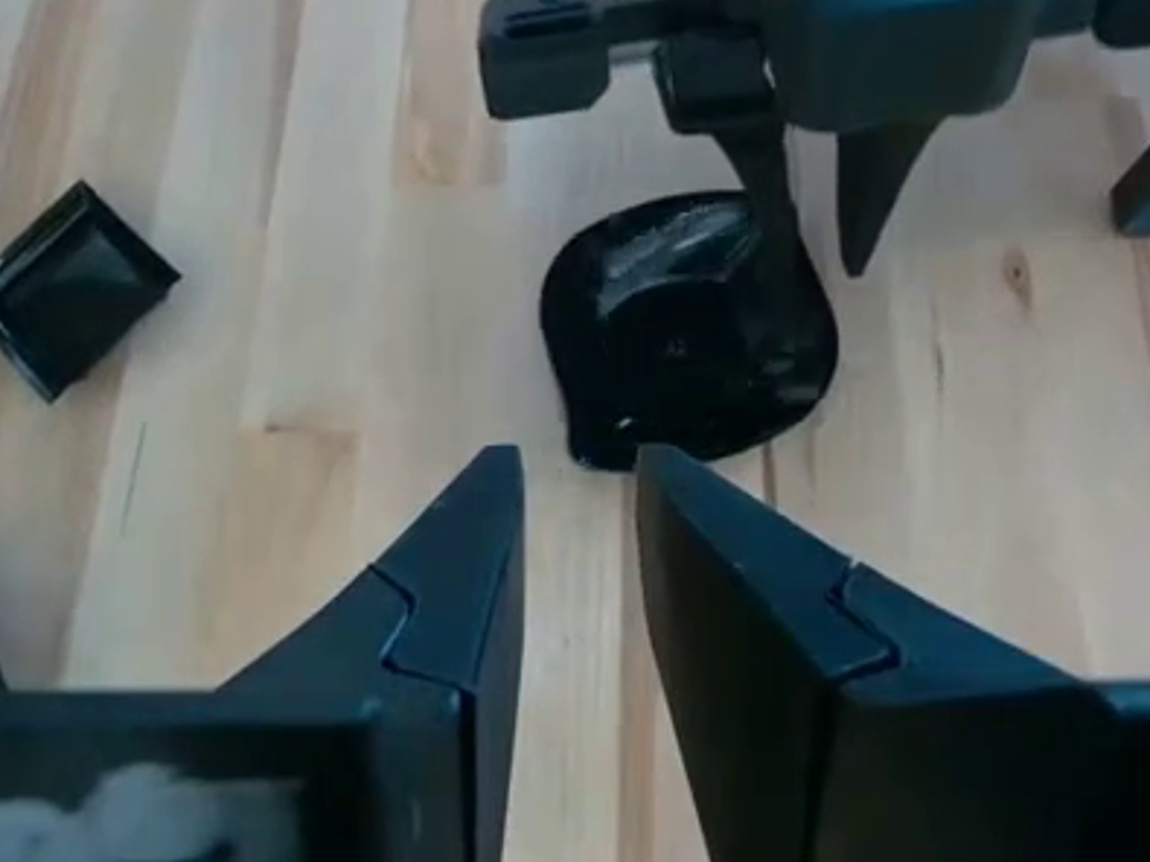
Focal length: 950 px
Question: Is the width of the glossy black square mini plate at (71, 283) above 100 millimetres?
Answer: No

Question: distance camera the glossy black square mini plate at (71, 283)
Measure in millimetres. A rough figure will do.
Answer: 341

